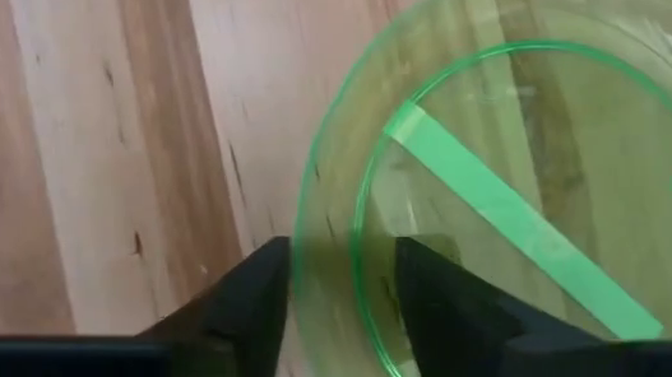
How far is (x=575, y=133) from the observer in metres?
0.127

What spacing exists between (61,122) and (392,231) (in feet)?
0.295

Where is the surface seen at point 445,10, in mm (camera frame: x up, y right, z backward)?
(52, 32, -122)

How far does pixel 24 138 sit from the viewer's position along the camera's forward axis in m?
0.095

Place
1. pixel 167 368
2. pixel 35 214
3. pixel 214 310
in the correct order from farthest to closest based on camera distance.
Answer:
pixel 35 214
pixel 214 310
pixel 167 368

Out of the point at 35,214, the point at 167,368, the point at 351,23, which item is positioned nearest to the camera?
the point at 167,368

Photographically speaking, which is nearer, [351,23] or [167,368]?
[167,368]

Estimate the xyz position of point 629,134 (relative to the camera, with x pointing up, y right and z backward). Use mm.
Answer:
(17, 89, -130)

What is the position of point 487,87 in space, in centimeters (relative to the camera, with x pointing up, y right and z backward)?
(3.0, 4.4, -12.3)

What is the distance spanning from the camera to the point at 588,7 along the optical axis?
128mm

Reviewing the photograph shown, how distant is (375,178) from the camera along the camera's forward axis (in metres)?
0.116

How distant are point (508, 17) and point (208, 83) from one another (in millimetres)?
90

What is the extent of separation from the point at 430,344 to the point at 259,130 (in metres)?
0.066

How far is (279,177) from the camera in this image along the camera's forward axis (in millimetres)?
111

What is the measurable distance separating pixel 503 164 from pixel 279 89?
6.8 centimetres

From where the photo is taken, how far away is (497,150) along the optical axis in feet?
0.401

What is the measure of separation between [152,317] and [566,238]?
11.8 centimetres

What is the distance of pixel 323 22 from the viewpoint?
11.6 centimetres

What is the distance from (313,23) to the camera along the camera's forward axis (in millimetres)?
115

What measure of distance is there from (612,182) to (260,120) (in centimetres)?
10.6

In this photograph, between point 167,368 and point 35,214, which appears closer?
point 167,368

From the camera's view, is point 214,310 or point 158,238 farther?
point 158,238

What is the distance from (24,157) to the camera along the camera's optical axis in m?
0.095
